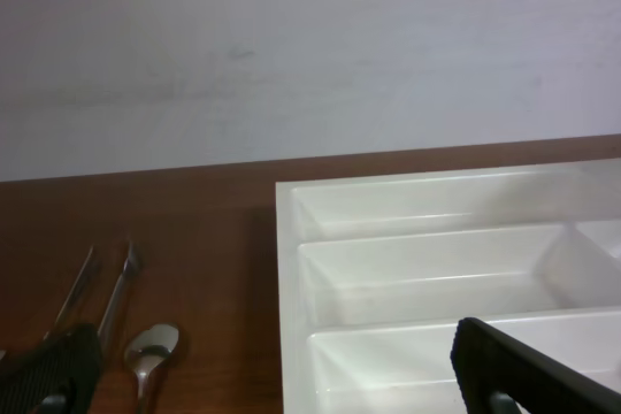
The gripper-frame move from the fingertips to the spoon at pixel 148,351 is 4.2 in left, 6.4 in down and 5.8 in forward.
